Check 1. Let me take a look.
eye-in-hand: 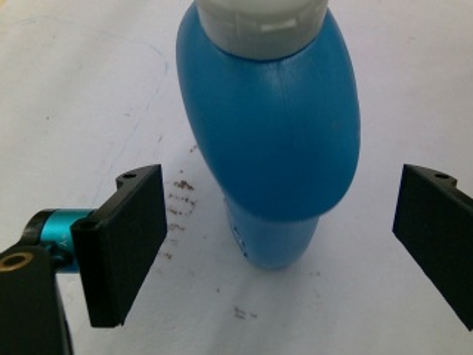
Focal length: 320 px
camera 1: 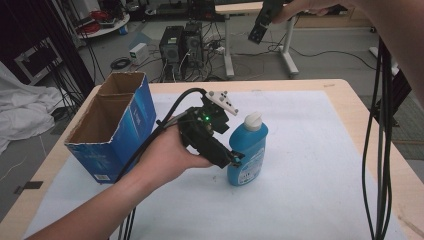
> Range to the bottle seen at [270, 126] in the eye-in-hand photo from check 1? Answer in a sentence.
I'd say 3.4 inches.
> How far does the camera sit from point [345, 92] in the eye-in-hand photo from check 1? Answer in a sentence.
It's about 3.4 inches away.
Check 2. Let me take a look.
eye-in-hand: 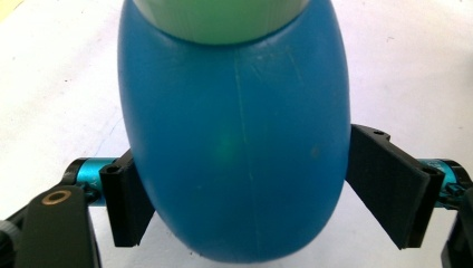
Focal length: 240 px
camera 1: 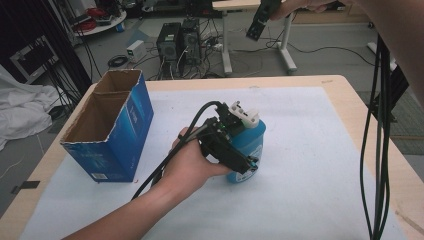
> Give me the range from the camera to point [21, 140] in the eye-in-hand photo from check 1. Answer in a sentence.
I'd say 11.2 inches.
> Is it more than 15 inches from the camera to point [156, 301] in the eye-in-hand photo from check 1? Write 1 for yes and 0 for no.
0
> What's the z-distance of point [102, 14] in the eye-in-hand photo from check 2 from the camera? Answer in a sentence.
Point [102, 14] in the eye-in-hand photo from check 2 sits about 11.1 inches away.
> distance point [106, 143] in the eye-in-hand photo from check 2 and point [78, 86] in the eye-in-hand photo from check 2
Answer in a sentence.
I'd say 2.9 inches.
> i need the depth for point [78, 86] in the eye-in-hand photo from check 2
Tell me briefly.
Around 9.6 inches.
